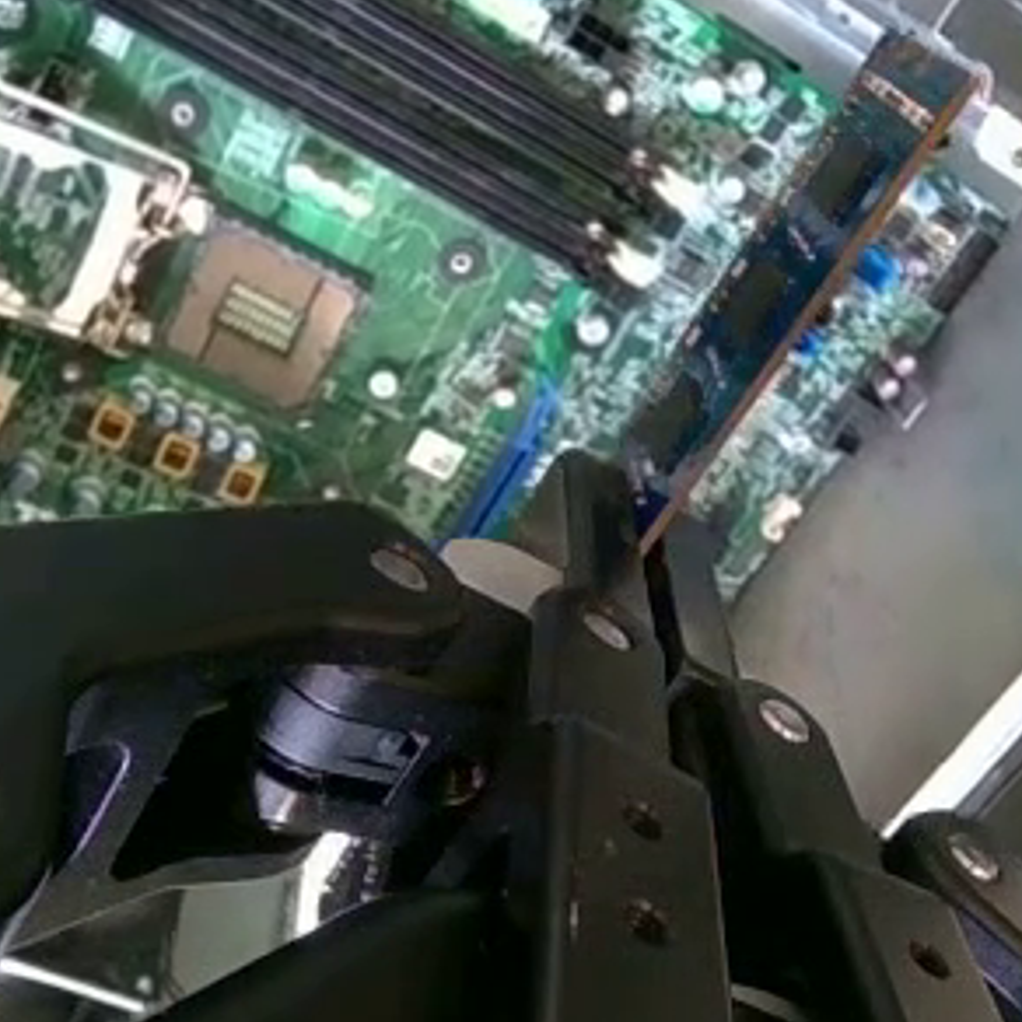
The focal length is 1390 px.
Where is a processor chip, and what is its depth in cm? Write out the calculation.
Position in the image: (264, 313)
Opposite edges: (189, 277), (333, 349)
Size in pixels = sqrt((333 - 189)^2 + (349 - 277)^2) = 161 px
Actual size ≈ 4.0 cm
Distance from the camera = focal length * actual size / size in pixels = 1390 * 4.0 / 161 = 34.5 cm
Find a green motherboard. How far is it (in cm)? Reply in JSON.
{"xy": [358, 341], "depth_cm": 36.1}
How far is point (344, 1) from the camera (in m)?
0.313
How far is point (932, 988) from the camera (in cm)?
8.8
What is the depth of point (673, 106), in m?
0.335
